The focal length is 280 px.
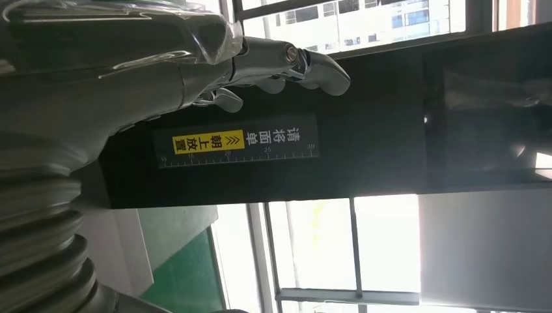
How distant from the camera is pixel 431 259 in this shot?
179.4cm

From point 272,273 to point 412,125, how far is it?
233.2 centimetres

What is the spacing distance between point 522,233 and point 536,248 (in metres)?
0.11

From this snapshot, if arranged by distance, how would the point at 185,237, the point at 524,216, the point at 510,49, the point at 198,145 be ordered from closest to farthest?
the point at 510,49, the point at 198,145, the point at 185,237, the point at 524,216

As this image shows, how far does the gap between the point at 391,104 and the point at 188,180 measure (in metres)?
0.23

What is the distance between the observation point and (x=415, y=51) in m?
0.25

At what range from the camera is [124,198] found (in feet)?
1.17

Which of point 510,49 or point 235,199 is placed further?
point 235,199

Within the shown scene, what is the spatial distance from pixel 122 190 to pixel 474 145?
1.282 ft

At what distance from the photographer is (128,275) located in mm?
382

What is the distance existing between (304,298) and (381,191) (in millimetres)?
2311

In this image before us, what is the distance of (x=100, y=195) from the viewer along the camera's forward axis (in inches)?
13.84

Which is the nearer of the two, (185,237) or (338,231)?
(185,237)

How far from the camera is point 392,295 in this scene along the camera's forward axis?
2047 millimetres

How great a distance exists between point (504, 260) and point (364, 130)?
2.00 meters

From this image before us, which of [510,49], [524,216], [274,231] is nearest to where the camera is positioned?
[510,49]

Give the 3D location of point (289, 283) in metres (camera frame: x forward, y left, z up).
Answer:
(2.343, -0.113, -1.084)

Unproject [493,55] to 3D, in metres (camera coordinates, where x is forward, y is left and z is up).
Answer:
(0.232, -0.181, 0.083)

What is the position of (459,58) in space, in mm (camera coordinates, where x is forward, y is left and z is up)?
(239, -157, 82)

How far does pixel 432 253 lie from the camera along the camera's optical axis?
1.79 meters

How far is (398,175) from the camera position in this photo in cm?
26.9

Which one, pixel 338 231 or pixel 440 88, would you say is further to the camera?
pixel 338 231

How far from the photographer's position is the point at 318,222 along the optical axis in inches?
85.43
